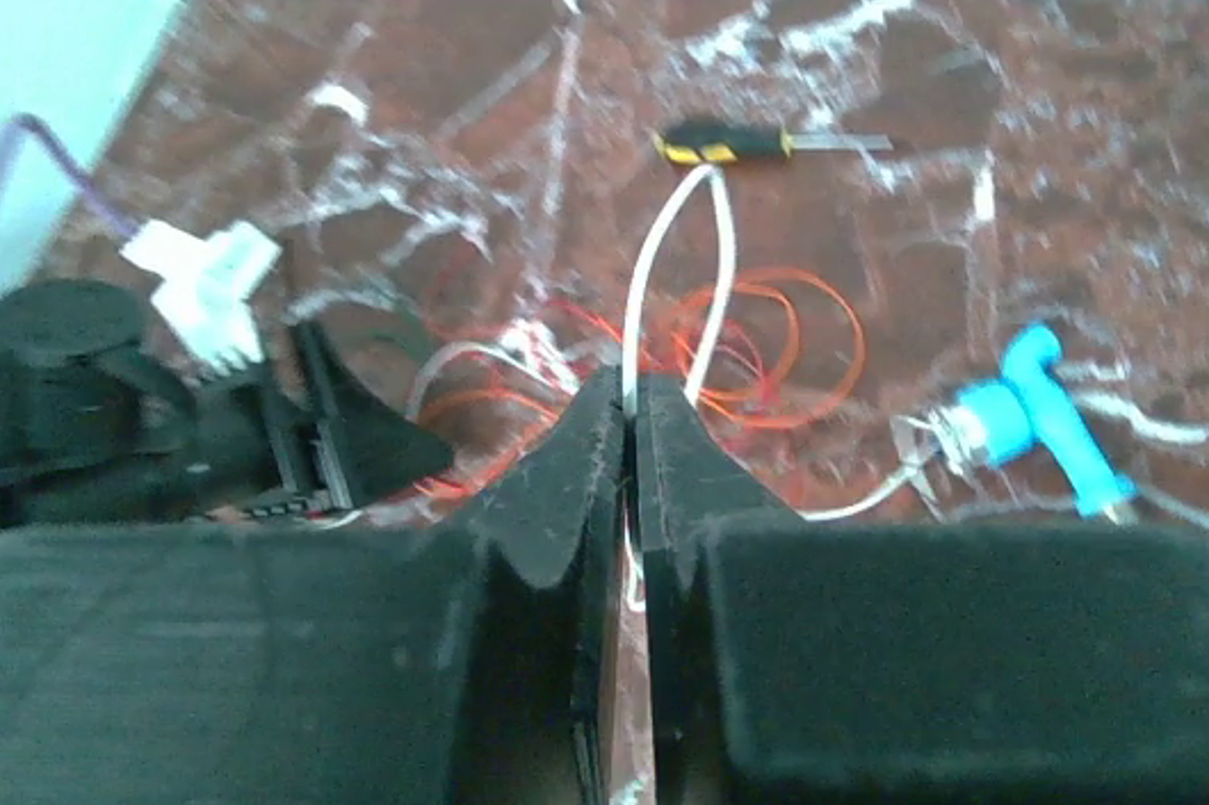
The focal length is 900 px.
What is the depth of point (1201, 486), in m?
0.416
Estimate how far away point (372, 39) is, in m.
0.729
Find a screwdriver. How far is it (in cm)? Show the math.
Pixel: (692, 142)
Opposite edges: (658, 140), (890, 140)
Span in pixels = 890 - 658 = 232 px
Actual span ≈ 14.4 cm
Depth = focal length * actual span / span in pixels = 900 * 14.4 / 232 = 55.9 cm
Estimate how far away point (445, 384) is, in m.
0.566
